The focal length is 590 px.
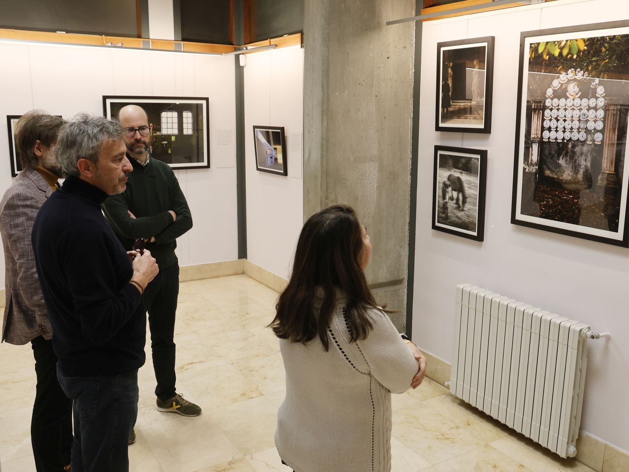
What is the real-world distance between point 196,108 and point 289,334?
6435 mm

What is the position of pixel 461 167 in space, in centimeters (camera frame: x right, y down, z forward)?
(116, -53, 457)

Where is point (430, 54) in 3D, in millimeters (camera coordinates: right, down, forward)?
(959, -1494, 4799)

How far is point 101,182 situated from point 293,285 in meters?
1.03

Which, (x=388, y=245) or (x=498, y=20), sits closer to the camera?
(x=498, y=20)

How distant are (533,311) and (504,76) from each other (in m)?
1.67

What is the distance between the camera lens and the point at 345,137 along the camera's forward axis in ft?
15.8

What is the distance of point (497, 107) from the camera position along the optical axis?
13.9 ft

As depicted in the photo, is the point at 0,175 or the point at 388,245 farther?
the point at 0,175

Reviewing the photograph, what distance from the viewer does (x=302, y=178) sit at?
7089 mm

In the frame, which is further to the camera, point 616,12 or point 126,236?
point 126,236

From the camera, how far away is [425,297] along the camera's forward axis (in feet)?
16.9

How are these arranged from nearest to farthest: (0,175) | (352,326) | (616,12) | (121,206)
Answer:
(352,326) → (616,12) → (121,206) → (0,175)

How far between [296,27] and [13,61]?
3243 mm

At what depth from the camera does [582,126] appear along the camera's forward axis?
3606 mm

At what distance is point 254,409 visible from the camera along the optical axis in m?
4.72

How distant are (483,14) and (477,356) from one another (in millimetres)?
2561

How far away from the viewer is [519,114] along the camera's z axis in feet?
13.2

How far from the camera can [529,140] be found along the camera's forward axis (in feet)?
13.0

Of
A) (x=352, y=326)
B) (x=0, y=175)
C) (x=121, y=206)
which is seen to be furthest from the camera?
(x=0, y=175)

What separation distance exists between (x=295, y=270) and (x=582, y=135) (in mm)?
2429

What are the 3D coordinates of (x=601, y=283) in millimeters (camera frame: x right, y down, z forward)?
(1822, 304, 3661)

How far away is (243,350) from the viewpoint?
5941mm
